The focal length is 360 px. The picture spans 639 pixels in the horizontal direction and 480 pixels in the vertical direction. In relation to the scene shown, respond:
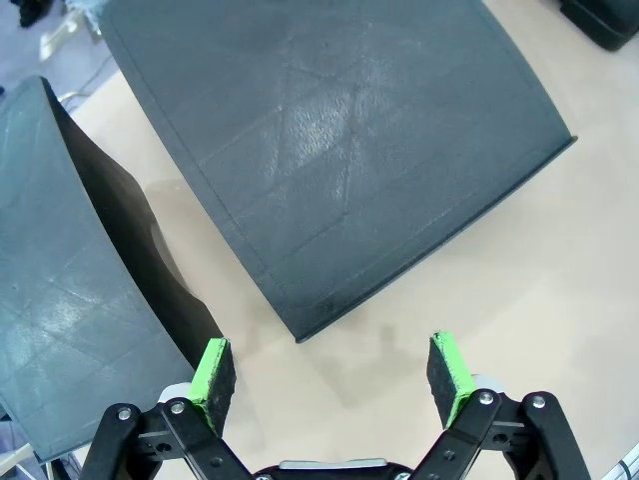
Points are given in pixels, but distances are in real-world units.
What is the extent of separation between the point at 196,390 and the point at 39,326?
0.599ft

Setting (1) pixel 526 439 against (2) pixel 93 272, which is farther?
(2) pixel 93 272

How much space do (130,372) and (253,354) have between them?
0.092 meters

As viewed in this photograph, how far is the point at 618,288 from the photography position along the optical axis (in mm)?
220

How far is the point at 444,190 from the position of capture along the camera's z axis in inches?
7.37

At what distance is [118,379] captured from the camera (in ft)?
0.642

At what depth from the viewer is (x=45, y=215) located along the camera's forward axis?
0.611ft

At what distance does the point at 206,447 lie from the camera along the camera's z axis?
3.07 inches

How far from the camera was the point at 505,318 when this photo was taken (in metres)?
0.233

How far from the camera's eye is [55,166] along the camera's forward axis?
0.183 metres

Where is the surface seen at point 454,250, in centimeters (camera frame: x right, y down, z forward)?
(9.6, 0.6, 24.4)

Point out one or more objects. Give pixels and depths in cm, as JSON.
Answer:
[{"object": "stand", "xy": [329, 150], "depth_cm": 18.6}]

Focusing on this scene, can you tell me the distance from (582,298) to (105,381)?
0.349m

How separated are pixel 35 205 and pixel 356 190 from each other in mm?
208

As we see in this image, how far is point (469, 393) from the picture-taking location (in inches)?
3.76

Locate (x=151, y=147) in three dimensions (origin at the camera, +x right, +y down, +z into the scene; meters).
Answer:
(-0.149, -0.084, 0.288)

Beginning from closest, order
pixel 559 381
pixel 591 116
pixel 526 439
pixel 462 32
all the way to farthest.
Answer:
1. pixel 526 439
2. pixel 462 32
3. pixel 559 381
4. pixel 591 116

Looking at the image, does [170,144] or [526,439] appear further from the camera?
[170,144]
